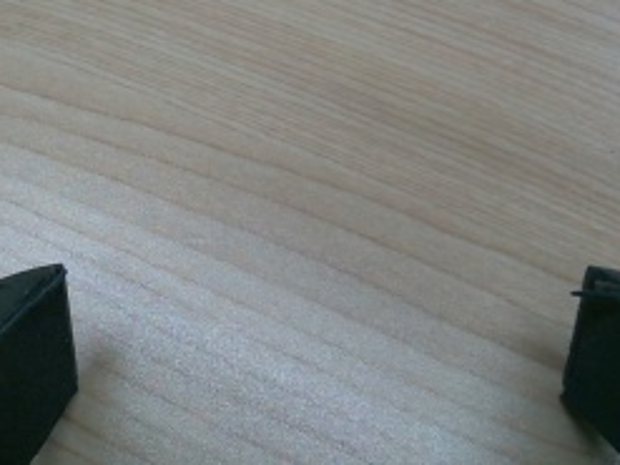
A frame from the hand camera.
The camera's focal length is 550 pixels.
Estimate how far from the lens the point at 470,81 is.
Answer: Approximately 0.135 meters.
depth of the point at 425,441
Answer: About 0.094 meters.
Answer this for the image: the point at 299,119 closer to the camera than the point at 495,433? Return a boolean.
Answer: False
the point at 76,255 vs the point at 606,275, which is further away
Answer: My answer is the point at 76,255.
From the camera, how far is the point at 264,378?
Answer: The depth is 0.098 meters.
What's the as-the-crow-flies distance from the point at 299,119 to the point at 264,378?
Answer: Looks like 0.060 meters.
